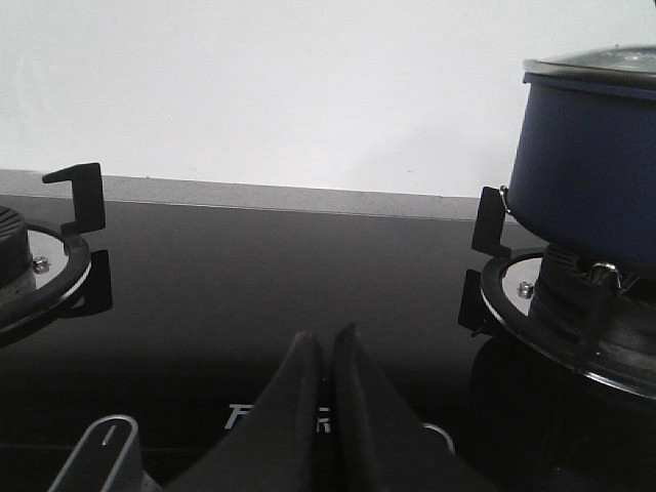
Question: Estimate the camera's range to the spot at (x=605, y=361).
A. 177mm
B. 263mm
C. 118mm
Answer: B.

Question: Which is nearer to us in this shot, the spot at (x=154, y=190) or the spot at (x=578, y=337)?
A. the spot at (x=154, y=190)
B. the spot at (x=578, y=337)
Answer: B.

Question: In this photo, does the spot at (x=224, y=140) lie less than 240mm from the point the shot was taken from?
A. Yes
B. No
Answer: B.

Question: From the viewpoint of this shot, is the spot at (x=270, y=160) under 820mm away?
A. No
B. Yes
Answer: B.

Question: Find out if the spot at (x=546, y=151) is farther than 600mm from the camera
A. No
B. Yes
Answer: A.

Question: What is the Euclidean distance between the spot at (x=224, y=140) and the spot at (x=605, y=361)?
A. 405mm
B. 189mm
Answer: A.

